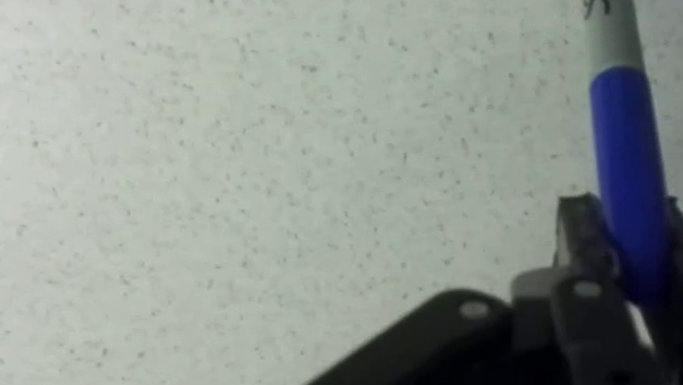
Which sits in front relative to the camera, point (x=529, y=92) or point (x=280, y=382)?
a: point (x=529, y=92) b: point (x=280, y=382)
a
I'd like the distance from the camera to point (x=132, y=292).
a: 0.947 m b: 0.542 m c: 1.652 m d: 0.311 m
d
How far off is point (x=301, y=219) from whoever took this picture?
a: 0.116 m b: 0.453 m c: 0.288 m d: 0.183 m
c
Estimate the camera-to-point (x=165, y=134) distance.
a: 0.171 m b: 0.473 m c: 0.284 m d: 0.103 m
c
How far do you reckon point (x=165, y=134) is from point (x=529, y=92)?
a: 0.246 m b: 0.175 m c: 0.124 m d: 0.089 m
c
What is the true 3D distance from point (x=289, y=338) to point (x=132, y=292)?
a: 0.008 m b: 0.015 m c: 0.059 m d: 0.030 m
c
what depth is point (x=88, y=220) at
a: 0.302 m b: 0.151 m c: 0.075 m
a
